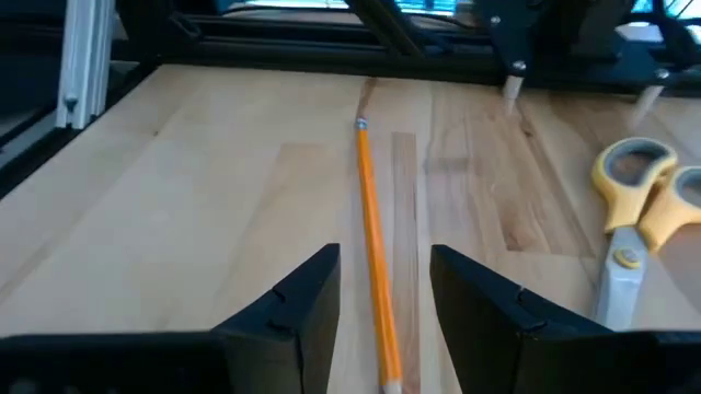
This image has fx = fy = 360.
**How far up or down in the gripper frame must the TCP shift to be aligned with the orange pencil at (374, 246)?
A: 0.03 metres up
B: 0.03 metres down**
B: 0.03 metres down

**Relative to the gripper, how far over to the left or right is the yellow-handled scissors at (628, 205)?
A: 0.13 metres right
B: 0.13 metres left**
A: 0.13 metres right

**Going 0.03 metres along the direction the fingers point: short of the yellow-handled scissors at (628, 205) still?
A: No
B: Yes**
B: Yes

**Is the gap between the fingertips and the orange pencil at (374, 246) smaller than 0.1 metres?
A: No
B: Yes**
B: Yes

